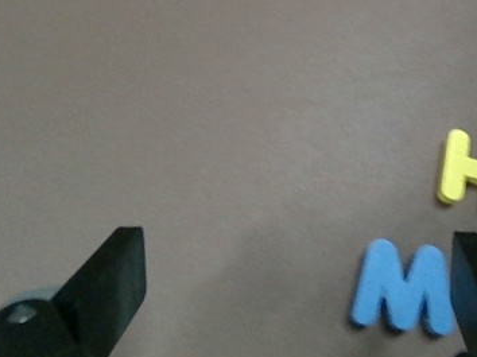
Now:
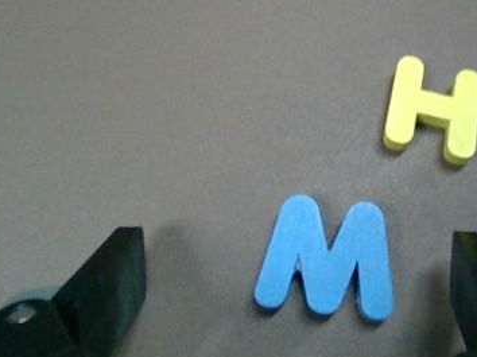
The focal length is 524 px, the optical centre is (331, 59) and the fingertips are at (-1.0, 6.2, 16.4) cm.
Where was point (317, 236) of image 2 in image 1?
[395, 270]
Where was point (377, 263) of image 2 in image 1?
[439, 292]
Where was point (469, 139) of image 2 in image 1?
out of view
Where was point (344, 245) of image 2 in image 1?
[415, 278]
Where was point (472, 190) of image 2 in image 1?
out of view
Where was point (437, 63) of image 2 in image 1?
out of view
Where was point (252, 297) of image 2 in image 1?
[349, 316]
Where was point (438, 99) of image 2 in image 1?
out of view
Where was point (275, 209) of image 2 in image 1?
[361, 247]
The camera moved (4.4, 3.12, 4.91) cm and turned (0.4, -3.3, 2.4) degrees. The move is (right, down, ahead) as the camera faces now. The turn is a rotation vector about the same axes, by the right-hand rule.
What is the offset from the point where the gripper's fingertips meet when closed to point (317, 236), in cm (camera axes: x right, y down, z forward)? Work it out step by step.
Match in image 1: (395, 270)
Lens distortion: small
Without the rotation = (395, 270) rotated by (-0.4, 3.3, -2.4) degrees = (435, 273)
Shift in x = 435 − 317 = 118 px
Pixels from centre = 435 − 331 = 104 px
Depth = (focal length × move right − pixels from centre × move ahead) / shift = (524 × 4.4 − 104 × 4.91) / 118 = (2305.6 − 510.64) / 118 = 1794.96 / 118 = 15.2 cm
Right of the camera = (x − centre x) × depth / focal length = (317 − 331) × 15.2 / 524 = -0.4 cm
Down from the camera = (y − centre y) × depth / focal length = (236 − 59) × 15.2 / 524 = 5.1 cm
Offset = (right, down, depth) − fingertips = (-0.4, 5.1, 15.2) − (-1.0, 6.2, 16.4) = (0.6, -1.1, -1.2) cm
Would the fingertips close on that exact spot? maybe
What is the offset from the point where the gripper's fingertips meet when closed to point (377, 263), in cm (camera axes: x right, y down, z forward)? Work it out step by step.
Match in image 1: (439, 292)
Lens distortion: small
Without the rotation = (439, 292) rotated by (-0.4, 3.3, -2.4) degrees = (481, 294)
Shift in x = 481 − 377 = 104 px
Pixels from centre = 481 − 331 = 150 px
Depth = (focal length × move right − pixels from centre × move ahead) / shift = (524 × 4.4 − 150 × 4.91) / 104 = (2305.6 − 736.5) / 104 = 1569.1 / 104 = 15.1 cm
Right of the camera = (x − centre x) × depth / focal length = (377 − 331) × 15.1 / 524 = 1.3 cm
Down from the camera = (y − centre y) × depth / focal length = (263 − 59) × 15.1 / 524 = 5.9 cm
Offset = (right, down, depth) − fingertips = (1.3, 5.9, 15.1) − (-1.0, 6.2, 16.4) = (2.3, -0.3, -1.3) cm
Would the fingertips close on that exact spot? maybe
